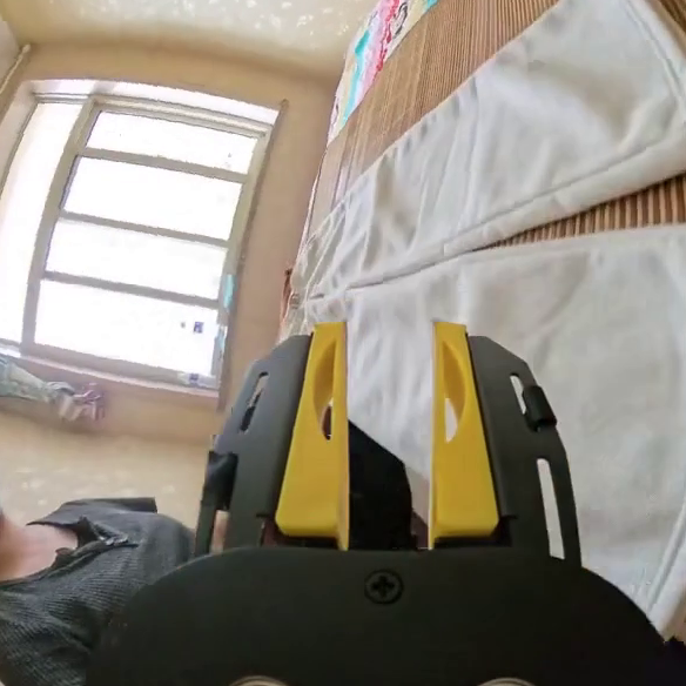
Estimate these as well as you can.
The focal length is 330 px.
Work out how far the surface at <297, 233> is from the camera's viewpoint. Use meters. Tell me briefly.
The surface at <297, 233> is at a depth of 2.148 m.

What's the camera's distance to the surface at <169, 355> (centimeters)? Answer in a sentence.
Measured from the camera, the surface at <169, 355> is 220.2 cm away.

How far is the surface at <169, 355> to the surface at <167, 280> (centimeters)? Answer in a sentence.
A straight line from the surface at <169, 355> to the surface at <167, 280> would be 52.6 cm long.

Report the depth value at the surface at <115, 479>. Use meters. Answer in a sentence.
The surface at <115, 479> appears at a camera distance of 1.548 m.

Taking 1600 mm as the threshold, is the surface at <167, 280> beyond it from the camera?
yes

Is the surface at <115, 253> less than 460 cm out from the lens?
yes

